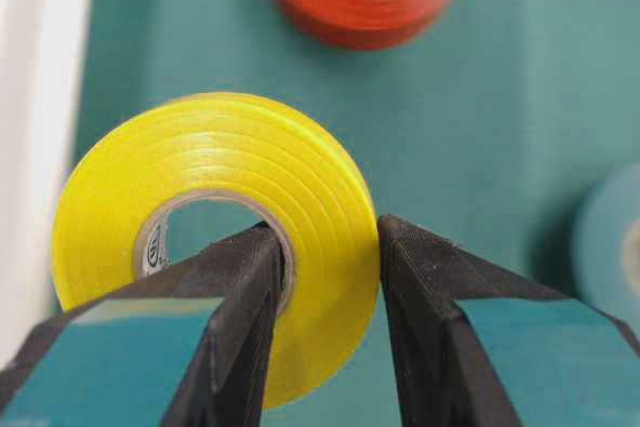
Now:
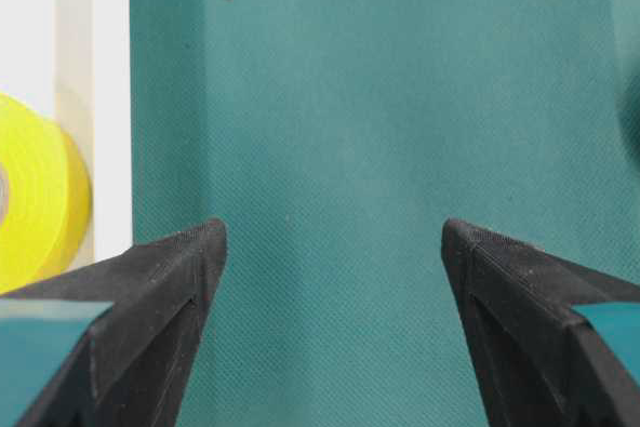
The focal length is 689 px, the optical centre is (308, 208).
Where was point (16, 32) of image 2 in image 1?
out of view
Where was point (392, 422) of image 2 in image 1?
out of view
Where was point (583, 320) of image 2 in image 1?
on the gripper
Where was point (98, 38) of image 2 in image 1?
[43, 110]
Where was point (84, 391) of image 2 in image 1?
on the gripper
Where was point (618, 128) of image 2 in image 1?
[518, 262]
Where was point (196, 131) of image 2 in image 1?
hidden
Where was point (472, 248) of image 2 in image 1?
on the gripper
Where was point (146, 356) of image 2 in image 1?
on the gripper
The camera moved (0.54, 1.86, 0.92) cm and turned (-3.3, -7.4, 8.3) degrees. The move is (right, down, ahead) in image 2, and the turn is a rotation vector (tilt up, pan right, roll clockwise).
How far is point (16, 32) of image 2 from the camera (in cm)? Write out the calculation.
Same point in image 1: out of view, so can't triangulate
Depth ≈ 24.6 cm
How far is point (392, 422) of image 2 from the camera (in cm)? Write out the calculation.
Same point in image 1: out of view, so can't triangulate
Depth ≈ 21.7 cm
